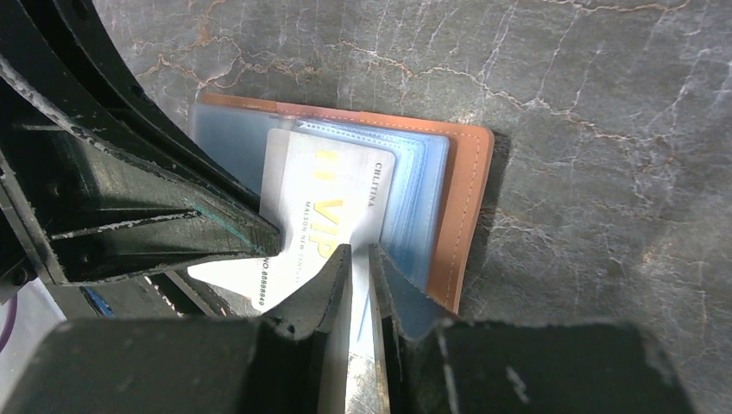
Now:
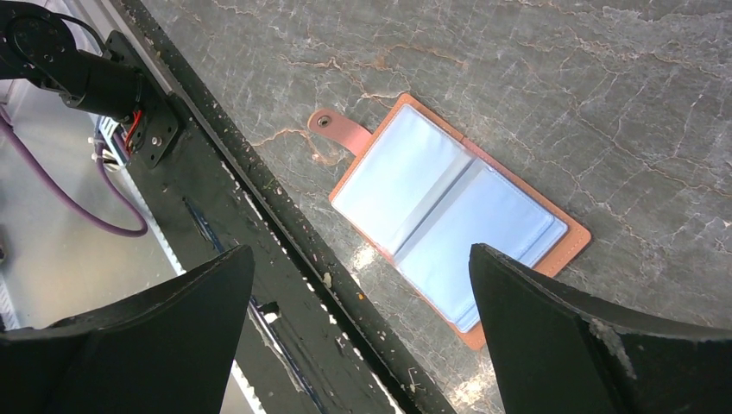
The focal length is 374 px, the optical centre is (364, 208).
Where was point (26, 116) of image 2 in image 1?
out of view
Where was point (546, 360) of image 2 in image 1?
on the gripper
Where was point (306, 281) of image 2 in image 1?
hidden
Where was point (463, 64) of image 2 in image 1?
out of view
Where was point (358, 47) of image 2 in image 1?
[179, 29]
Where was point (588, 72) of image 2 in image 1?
out of view
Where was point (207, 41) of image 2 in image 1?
hidden
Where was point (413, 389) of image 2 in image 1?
out of view
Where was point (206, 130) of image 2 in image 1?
hidden
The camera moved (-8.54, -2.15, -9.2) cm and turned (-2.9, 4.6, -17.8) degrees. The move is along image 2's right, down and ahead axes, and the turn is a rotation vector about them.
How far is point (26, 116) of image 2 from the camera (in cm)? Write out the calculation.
Match in image 1: out of view, so can't triangulate
Estimated depth: about 59.0 cm
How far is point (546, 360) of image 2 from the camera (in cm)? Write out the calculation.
Match in image 1: it moves with the camera, so can't triangulate
Estimated depth: about 8.7 cm
